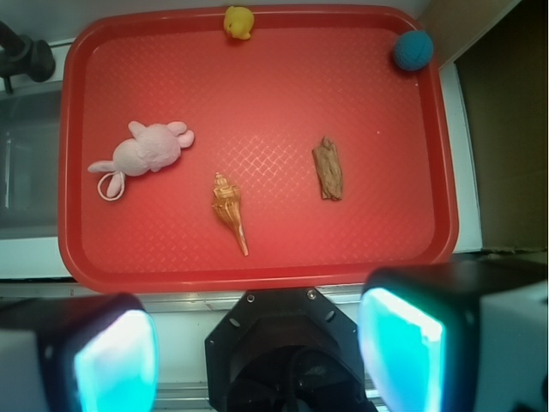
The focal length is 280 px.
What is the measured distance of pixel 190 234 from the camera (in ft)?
1.002

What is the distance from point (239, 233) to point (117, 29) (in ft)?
0.924

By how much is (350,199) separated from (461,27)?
22.2cm

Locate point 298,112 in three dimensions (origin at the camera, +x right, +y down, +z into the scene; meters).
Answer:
(0.043, -0.112, 0.322)

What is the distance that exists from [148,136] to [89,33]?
0.540 feet

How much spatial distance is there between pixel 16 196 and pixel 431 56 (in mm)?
520

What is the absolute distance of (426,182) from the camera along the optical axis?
320mm

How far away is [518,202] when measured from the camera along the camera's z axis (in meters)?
0.282

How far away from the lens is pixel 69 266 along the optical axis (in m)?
0.285

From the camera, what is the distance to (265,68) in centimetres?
32.6

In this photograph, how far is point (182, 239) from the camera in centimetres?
30.5

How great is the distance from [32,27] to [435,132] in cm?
50.6

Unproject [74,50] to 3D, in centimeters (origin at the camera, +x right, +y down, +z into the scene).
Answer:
(-21.8, -18.7, 30.9)

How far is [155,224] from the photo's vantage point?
306 millimetres

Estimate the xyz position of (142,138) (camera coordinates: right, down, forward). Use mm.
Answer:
(-120, -73, 284)

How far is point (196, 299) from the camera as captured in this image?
0.989ft

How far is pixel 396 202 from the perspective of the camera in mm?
316

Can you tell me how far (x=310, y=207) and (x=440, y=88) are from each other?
211 mm
